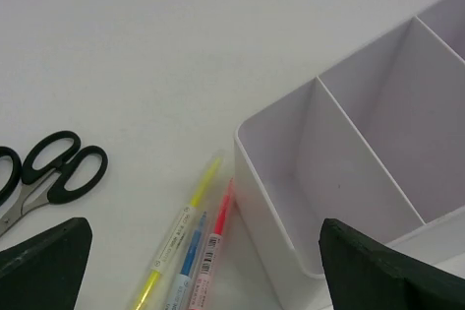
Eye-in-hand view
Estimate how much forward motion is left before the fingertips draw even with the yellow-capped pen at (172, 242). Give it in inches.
1.7
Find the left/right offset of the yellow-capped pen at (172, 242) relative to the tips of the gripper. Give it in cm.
left: 2.3
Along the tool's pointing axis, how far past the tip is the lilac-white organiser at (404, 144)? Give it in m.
0.075
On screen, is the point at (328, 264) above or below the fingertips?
Below
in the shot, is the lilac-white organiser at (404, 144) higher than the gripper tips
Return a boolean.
True
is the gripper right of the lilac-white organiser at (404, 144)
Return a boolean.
False
